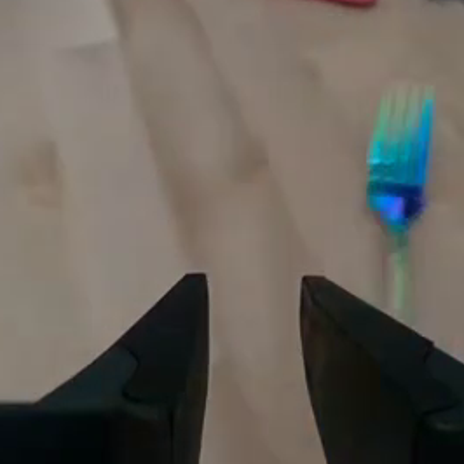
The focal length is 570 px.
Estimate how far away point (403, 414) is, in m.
0.065
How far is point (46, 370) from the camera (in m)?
0.212
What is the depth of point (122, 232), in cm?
24.4
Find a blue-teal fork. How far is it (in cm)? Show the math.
Pixel: (405, 119)
Opposite edges: (369, 201), (422, 207)
Apparent size = √((422 − 369)² + (207 − 201)²) = 53 px
True size ≈ 2.3 cm
Depth = focal length × true size ÷ apparent size = 570 × 2.3 ÷ 53 = 24.7 cm
